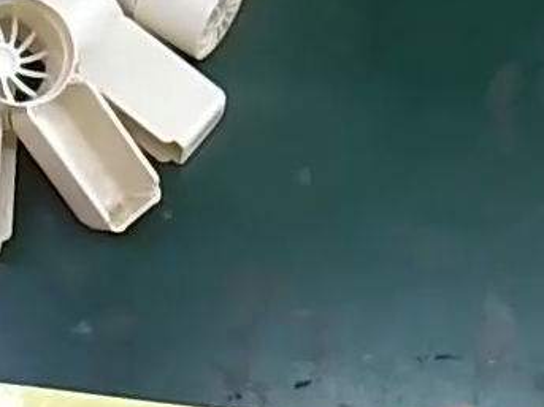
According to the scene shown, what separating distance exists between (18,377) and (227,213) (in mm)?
104

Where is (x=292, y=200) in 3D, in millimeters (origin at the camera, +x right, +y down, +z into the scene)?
(8, -1, 361)

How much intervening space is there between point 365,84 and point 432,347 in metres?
0.11

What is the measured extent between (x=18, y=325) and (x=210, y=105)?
4.51 inches

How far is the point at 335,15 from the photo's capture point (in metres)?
0.39

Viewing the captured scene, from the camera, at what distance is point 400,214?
0.36m

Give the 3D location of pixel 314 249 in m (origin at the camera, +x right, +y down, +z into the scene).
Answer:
(0.017, 0.018, 0.354)

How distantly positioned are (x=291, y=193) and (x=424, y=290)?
65 mm

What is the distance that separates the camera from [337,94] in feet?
1.22

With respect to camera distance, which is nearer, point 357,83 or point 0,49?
point 0,49

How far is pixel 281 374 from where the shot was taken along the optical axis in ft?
1.11

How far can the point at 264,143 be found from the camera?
368mm

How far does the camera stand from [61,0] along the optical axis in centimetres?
34.2

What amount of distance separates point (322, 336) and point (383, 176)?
0.226 ft

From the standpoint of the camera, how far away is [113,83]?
340 millimetres

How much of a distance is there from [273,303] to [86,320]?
7.3 cm

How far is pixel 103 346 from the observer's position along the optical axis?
0.34m

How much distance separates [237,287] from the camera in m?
0.35

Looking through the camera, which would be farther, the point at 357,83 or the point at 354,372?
the point at 357,83

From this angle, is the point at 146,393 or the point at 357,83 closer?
the point at 146,393

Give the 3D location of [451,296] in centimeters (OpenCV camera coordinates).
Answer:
(6.9, 3.6, 35.0)
